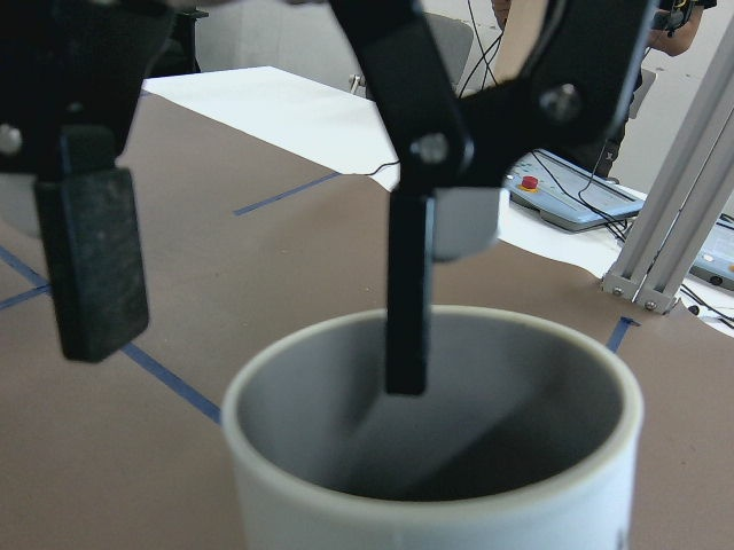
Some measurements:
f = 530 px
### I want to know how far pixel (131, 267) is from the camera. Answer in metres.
Roughly 0.110 metres from the viewpoint.

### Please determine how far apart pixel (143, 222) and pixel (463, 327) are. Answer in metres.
It's about 0.483 metres.

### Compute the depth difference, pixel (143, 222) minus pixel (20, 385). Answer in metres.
I'd say 0.198 metres.

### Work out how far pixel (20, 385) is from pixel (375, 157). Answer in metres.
Around 0.842 metres, point to point.

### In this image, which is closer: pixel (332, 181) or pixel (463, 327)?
Pixel (463, 327), I think.

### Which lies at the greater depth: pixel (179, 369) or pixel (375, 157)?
I think pixel (375, 157).

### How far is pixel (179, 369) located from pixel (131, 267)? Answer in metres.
Looks like 0.295 metres.

